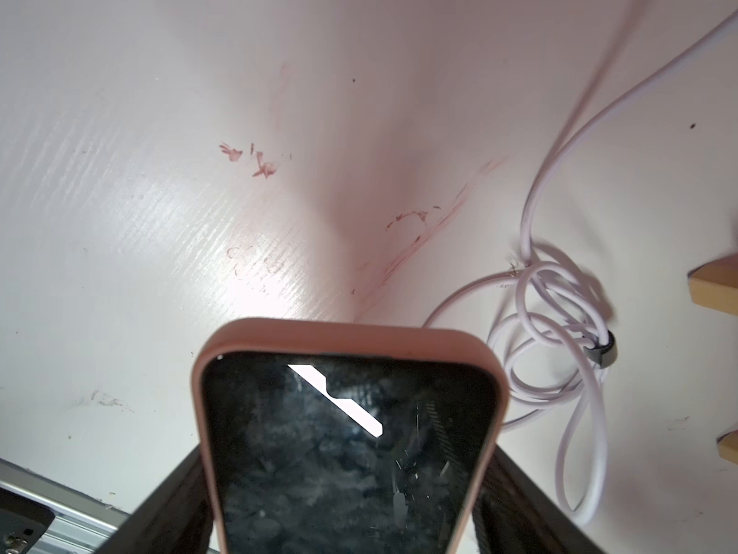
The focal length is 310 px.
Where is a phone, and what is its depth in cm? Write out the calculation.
Position in the image: (351, 419)
Edges: (200, 437), (496, 437)
Span in the image = 496 - 200 = 296 px
Physical span ≈ 8.0 cm
Distance = focal length × physical span / span in the image = 310 × 8.0 / 296 = 8.4 cm
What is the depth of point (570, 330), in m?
0.17
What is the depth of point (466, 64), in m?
0.13
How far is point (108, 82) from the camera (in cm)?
12.9
